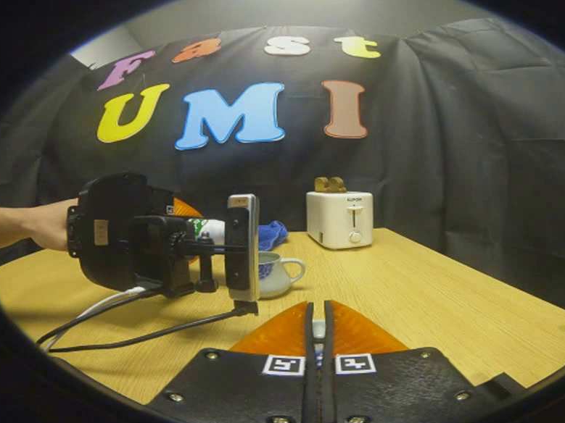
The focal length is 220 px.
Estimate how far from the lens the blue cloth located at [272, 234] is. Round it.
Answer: Roughly 60 cm.
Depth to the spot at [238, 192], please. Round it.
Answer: Roughly 71 cm from the viewpoint.
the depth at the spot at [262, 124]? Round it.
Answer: 67 cm.
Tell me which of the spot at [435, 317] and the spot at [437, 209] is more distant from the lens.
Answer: The spot at [437, 209] sits farther back.
